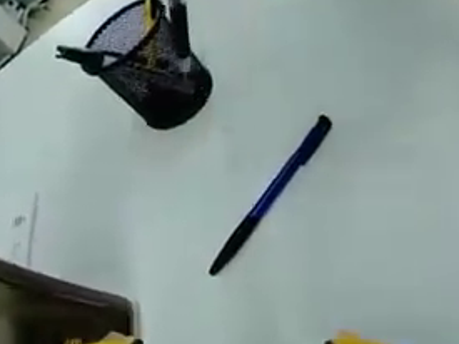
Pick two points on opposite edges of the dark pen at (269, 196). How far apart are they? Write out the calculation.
Physical size ≈ 14.5 cm
Edges: (211, 274), (329, 118)
Size in pixels = √((329 − 211)² + (274 − 118)²) = 196 px
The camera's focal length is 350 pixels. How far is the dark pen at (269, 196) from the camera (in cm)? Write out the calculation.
Depth = focal length × physical size / size in pixels = 350 × 14.5 / 196 = 25.9 cm
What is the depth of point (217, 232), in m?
0.263
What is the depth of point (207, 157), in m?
0.299
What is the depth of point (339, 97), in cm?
26.9
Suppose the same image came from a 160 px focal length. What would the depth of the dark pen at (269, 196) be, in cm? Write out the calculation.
Depth = focal length × physical size / size in pixels = 160 × 14.5 / 196 = 11.8 cm
